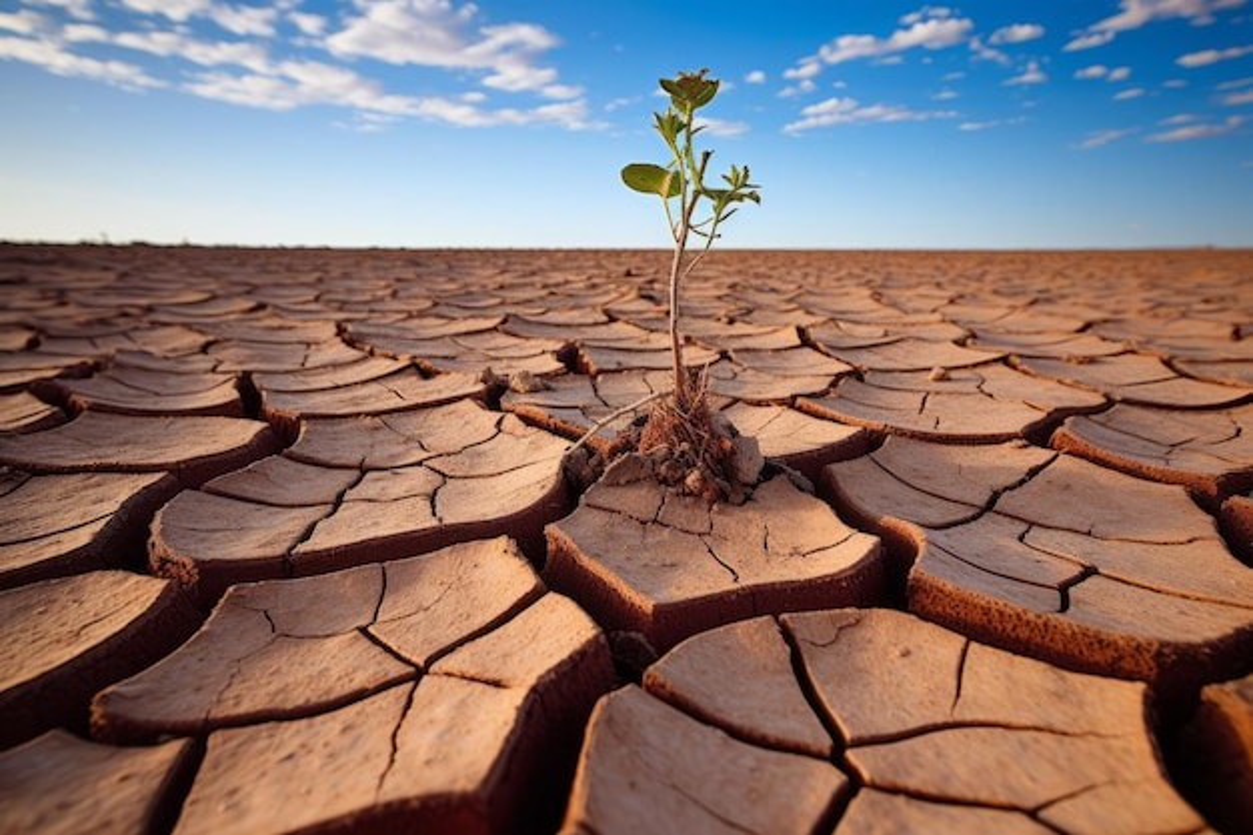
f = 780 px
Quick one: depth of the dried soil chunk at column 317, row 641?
Roughly 0.340 metres.

